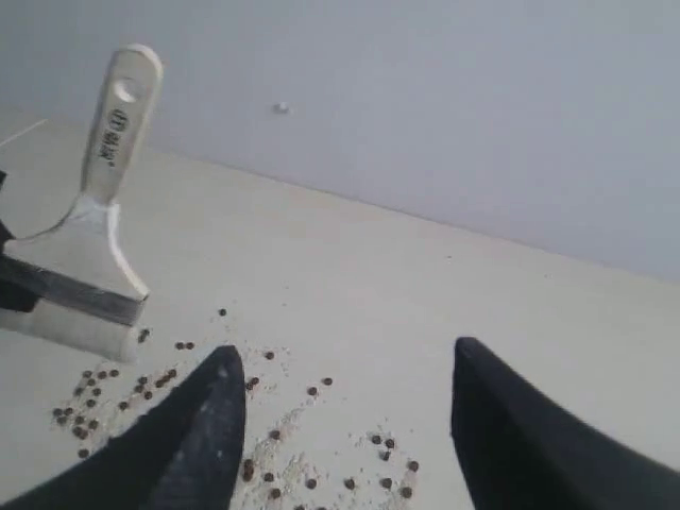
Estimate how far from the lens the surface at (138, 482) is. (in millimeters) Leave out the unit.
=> 68
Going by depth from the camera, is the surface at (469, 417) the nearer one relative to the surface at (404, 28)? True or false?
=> True
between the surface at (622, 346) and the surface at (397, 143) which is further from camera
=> surface at (397, 143)
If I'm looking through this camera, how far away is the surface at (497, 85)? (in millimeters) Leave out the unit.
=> 572
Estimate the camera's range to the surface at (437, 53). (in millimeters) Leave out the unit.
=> 581
